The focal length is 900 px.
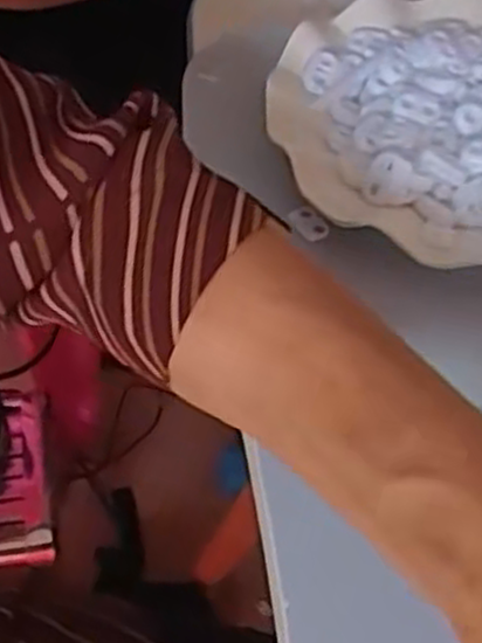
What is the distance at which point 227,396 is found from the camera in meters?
0.252

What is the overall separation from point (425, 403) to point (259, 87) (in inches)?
8.87

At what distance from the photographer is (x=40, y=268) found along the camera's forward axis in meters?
0.274

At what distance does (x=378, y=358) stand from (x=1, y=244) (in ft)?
0.372

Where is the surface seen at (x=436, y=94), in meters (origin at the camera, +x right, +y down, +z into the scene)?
(0.086, -0.100, 0.397)

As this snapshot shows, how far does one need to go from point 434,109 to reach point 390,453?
221mm

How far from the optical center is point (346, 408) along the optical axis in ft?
0.740

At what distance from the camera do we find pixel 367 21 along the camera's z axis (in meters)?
0.436

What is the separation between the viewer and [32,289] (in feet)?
0.926

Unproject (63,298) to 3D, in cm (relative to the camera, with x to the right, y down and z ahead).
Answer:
(-5.7, -0.7, 28.6)

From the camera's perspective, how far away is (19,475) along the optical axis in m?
0.892

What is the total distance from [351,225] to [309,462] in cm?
13.9

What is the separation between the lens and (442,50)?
1.339 feet

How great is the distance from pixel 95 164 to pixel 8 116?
29 millimetres

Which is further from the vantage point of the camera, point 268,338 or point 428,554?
point 268,338

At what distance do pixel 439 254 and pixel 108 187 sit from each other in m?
0.138

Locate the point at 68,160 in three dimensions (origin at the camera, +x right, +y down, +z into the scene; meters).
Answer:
(-0.052, -0.048, 0.269)

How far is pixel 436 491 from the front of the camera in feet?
0.678

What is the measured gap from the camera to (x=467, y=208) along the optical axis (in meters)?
0.364
